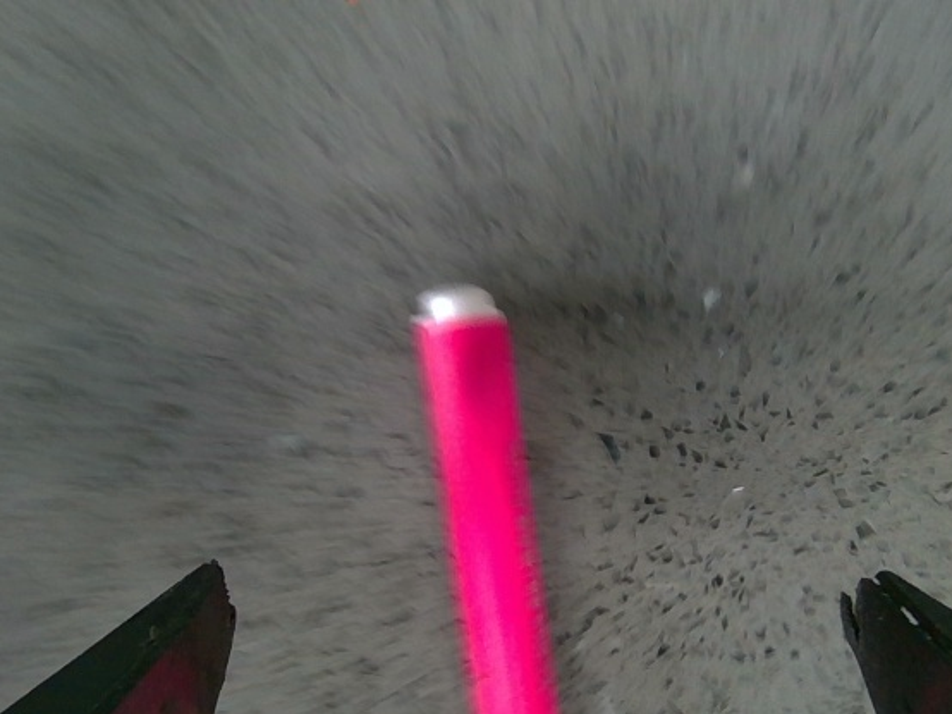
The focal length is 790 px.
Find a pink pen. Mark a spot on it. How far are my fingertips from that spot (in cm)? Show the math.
Where the fingertips would meet: at (524, 602), depth ≈ 10.0 cm
Pink pen: at (464, 344), depth ≈ 13.3 cm
Forward = object depth - fingertip depth = 13.3 - 10.0 = 3.3 cm
Right of the fingertips ≈ -0.8 cm
Down from the fingertips ≈ -3.6 cm
Distance = sqrt(forward^2 + right^2 + down^2) = sqrt(3.3^2 + (-0.8)^2 + (-3.6)^2) = 4.9 cm
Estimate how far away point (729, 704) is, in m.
0.14
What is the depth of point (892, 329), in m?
0.14
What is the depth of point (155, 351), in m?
0.15
